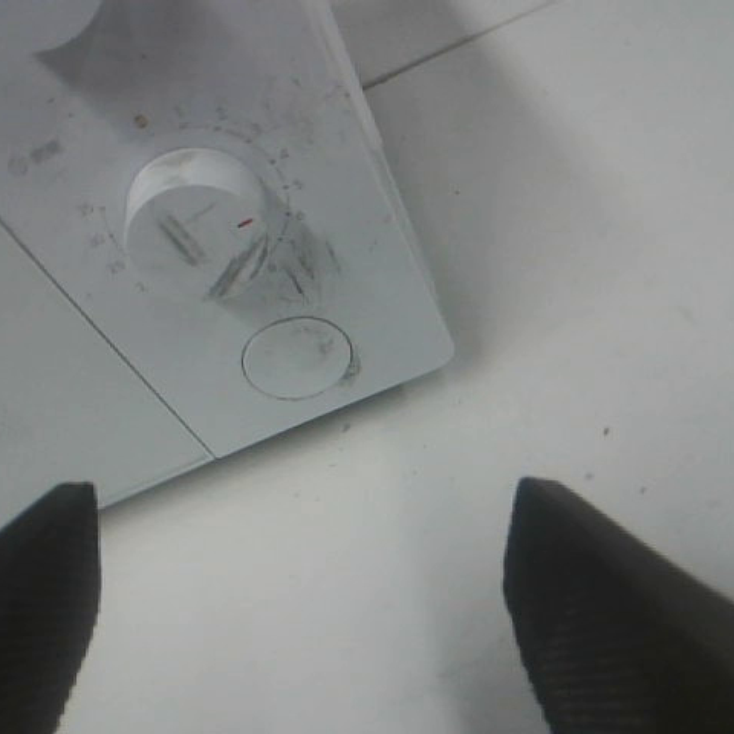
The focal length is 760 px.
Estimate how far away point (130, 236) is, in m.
0.186
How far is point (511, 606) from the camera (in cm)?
11.8
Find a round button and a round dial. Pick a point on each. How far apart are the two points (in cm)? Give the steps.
Round button: at (295, 358), depth ≈ 24.1 cm
Round dial: at (201, 210), depth ≈ 18.3 cm
Offset in the image plane ≈ 4.3 cm
Depth offset = 24.1 - 18.3 = 5.8 cm
Distance = sqrt(offset in the image plane^2 + depth offset^2) = sqrt(4.3^2 + 5.8^2) = 7.2 cm
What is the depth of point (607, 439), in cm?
23.1
